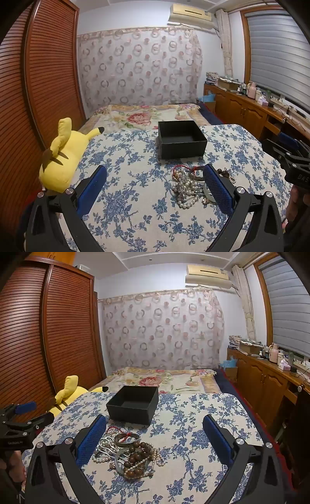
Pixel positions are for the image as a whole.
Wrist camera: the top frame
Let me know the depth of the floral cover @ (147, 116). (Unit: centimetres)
128.3 centimetres
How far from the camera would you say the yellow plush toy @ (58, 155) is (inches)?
17.1 inches
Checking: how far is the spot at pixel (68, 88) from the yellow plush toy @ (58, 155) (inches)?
30.1 inches
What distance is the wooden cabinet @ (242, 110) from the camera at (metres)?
1.276 metres
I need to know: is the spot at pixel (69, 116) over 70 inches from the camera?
No
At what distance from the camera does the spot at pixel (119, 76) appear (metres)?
1.900 metres
